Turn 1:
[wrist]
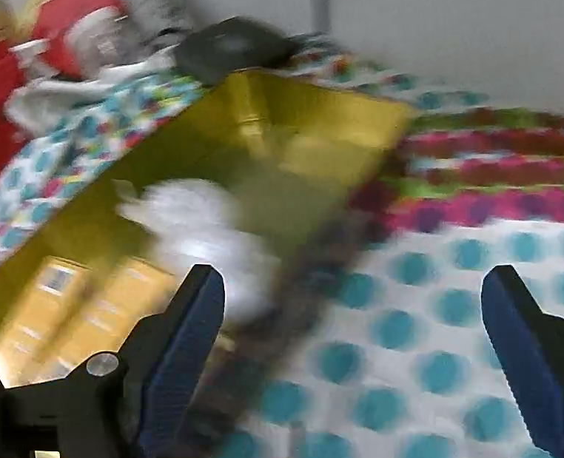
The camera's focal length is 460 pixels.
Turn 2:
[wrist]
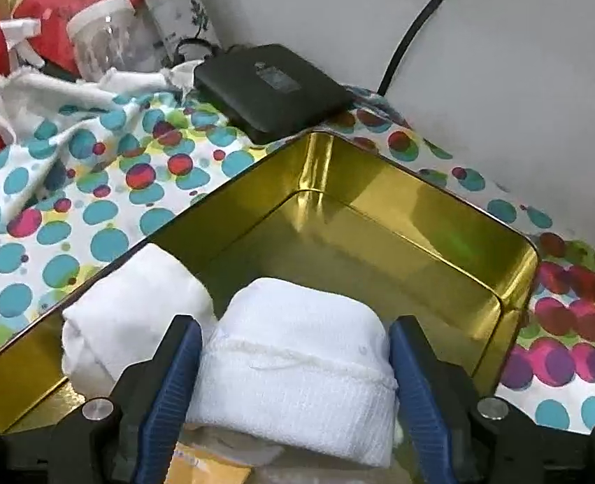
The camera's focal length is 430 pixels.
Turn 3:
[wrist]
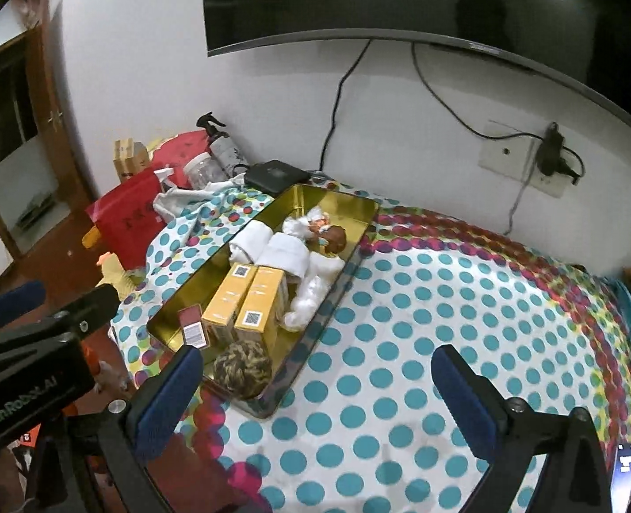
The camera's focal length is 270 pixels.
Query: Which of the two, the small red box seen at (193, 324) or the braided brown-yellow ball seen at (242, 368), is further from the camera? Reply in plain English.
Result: Of the small red box seen at (193, 324) and the braided brown-yellow ball seen at (242, 368), the one with the larger depth is the small red box.
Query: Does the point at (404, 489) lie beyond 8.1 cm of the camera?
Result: Yes.
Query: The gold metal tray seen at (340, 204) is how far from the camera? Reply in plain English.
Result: The image puts the gold metal tray seen at (340, 204) at a depth of 44.0 cm.
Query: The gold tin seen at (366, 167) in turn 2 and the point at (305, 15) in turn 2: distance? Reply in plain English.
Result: In the real scene, the gold tin seen at (366, 167) in turn 2 and the point at (305, 15) in turn 2 are separated by 20.0 cm, point to point.
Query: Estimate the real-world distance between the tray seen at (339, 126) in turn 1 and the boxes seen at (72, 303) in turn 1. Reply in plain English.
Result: Taking depth into account, the tray seen at (339, 126) in turn 1 and the boxes seen at (72, 303) in turn 1 are 21.4 cm apart.
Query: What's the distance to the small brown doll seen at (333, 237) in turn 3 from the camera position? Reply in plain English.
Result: The distance from the camera to the small brown doll seen at (333, 237) in turn 3 comes out to 33.6 cm.
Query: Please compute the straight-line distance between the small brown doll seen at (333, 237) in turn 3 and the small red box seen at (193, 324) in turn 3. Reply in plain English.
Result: The actual distance between the small brown doll seen at (333, 237) in turn 3 and the small red box seen at (193, 324) in turn 3 is close to 19.3 cm.
